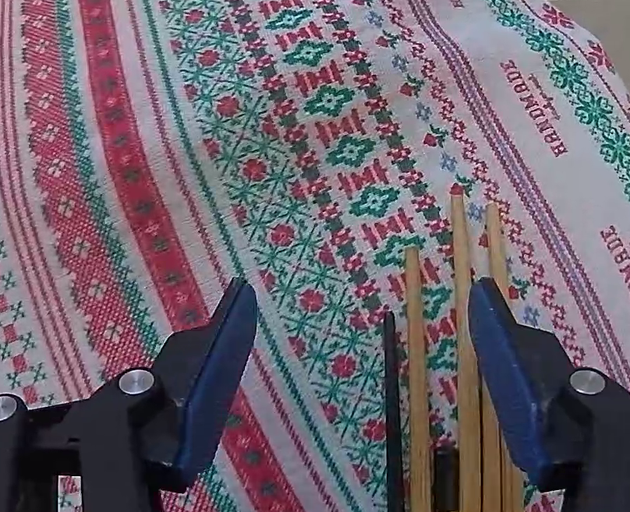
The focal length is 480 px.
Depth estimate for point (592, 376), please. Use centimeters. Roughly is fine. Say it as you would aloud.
seven centimetres
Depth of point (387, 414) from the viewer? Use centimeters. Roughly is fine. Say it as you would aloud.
fourteen centimetres
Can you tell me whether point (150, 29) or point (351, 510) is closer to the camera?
point (351, 510)
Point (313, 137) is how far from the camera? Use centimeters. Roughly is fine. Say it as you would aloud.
fifteen centimetres
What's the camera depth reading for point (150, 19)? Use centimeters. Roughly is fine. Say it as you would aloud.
sixteen centimetres
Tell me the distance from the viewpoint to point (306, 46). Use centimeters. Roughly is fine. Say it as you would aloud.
fifteen centimetres
